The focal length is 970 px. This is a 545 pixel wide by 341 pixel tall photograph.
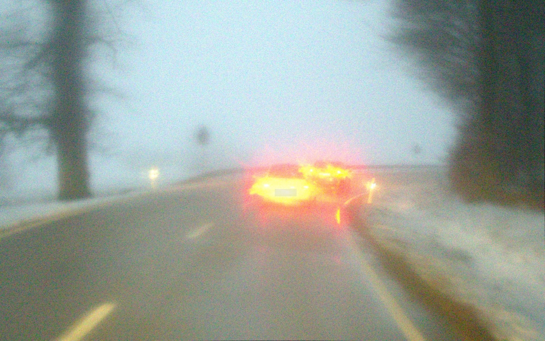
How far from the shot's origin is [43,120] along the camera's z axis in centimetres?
3761

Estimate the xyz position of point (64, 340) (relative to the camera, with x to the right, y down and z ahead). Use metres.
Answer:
(-1.72, 1.43, 8.12)

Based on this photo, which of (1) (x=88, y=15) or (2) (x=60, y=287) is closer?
(2) (x=60, y=287)

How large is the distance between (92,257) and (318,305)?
16.6 feet

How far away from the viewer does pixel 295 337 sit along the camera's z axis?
8.46 m

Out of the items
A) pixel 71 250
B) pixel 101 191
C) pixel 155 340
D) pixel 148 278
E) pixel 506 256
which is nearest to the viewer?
pixel 155 340

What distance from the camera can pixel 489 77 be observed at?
34326 millimetres

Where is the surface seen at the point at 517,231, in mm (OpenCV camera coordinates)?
(5114, 1331, 20166)

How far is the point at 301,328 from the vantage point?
894 cm

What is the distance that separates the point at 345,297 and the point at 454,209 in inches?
765

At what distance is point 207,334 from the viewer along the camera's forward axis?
858cm

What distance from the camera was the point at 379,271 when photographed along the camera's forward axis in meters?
13.9

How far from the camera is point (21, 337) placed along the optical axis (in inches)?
324

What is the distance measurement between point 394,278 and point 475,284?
1.11m

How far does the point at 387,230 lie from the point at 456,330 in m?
13.0

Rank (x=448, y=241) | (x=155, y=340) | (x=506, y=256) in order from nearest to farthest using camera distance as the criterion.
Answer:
(x=155, y=340), (x=506, y=256), (x=448, y=241)

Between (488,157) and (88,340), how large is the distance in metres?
27.9

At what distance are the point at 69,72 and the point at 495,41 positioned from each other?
15.9 meters

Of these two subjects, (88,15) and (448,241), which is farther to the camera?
(88,15)

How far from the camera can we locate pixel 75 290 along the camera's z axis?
11.1m

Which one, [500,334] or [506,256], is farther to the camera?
[506,256]

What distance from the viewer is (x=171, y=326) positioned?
900cm

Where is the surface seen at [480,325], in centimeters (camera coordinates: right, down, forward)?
(202, 151, 935)
